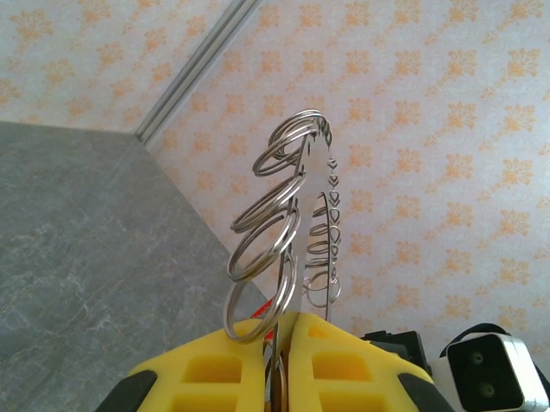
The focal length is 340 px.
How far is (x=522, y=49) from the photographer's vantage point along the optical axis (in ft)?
1.937

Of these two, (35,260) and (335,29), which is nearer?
(35,260)

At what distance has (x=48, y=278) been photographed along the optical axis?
418 millimetres

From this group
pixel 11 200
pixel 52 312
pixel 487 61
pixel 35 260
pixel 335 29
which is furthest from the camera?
pixel 335 29

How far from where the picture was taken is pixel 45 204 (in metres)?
0.489

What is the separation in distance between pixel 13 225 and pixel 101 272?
0.407 feet

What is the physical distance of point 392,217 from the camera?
702 mm

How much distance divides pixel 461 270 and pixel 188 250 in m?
0.538

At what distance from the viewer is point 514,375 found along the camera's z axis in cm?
19.7

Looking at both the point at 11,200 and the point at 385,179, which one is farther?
the point at 385,179

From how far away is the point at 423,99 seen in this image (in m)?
0.655

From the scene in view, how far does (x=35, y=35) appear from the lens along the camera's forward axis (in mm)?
495

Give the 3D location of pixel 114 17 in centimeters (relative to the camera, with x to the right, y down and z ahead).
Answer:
(-26.9, -31.6, 56.5)

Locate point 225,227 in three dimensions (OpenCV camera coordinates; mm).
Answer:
(-121, 52, 834)

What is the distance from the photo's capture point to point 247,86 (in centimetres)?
77.2

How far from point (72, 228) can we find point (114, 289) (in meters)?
0.112

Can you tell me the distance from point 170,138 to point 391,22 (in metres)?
0.561

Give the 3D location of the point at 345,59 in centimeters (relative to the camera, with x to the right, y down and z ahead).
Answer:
(14.3, -29.9, 69.4)

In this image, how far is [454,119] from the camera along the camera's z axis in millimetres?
642

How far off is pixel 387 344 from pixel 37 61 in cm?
63.0

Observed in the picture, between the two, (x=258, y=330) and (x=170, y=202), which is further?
(x=170, y=202)

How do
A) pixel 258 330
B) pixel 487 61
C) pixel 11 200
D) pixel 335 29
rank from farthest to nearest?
pixel 335 29
pixel 487 61
pixel 11 200
pixel 258 330

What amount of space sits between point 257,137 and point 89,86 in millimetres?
350
